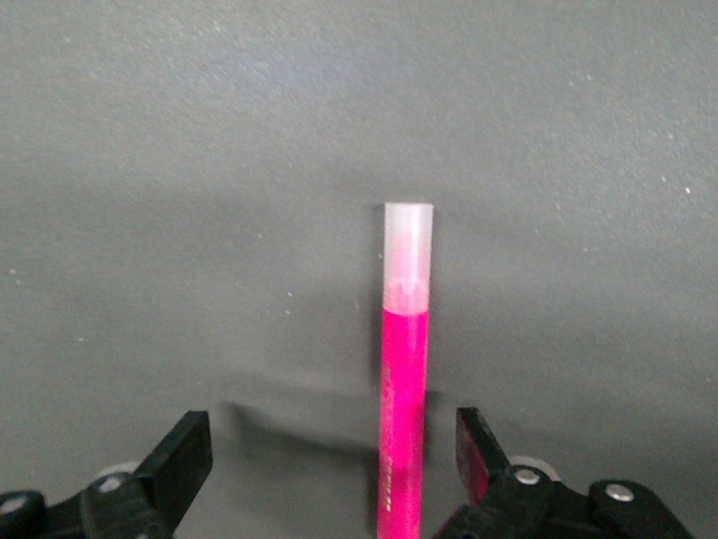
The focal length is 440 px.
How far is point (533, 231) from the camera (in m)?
0.145
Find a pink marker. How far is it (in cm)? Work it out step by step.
Pixel: (405, 372)
Endpoints: (381, 370), (427, 371)
Size in pixels = sqrt((427 - 381)**2 + (371 - 370)**2) = 46 px
Real size ~ 1.6 cm
Depth = focal length * real size / size in pixels = 440 * 1.6 / 46 = 15.3 cm
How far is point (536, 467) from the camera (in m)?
0.107
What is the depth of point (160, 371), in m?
0.161
